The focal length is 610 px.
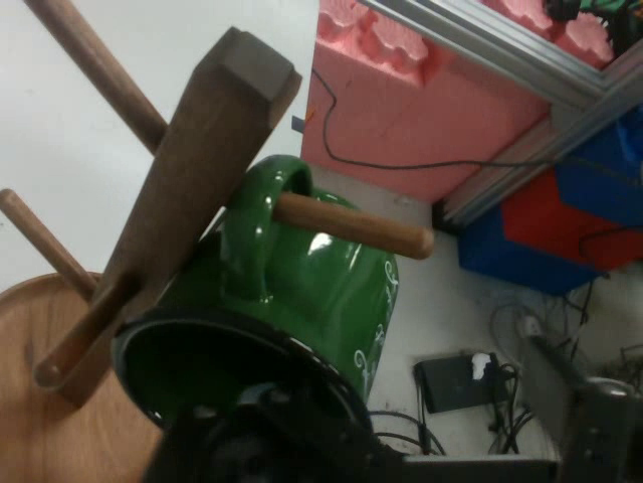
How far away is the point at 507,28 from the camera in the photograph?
39.78 inches

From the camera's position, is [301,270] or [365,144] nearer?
[301,270]

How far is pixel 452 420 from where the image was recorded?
4.237 feet

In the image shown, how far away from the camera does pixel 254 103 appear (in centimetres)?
15.0

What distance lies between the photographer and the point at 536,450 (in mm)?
1348

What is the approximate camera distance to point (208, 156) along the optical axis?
0.546 feet

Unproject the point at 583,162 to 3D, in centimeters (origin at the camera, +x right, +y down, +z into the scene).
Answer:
(49.8, -14.9, 117.0)

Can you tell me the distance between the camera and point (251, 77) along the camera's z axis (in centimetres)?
14.8

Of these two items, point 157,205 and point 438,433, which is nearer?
point 157,205

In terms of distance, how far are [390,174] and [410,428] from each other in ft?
1.87

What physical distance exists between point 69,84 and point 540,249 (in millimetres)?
1147

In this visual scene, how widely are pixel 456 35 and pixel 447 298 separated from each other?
65.9 centimetres

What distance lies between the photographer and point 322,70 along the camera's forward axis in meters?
1.13

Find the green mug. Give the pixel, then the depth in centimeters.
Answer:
(322, 286), 19.7 centimeters

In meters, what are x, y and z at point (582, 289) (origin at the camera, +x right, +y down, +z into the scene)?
(0.695, 0.130, 1.638)

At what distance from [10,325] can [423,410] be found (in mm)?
1018

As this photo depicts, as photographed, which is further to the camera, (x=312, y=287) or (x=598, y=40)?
(x=598, y=40)

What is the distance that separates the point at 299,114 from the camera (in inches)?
23.85
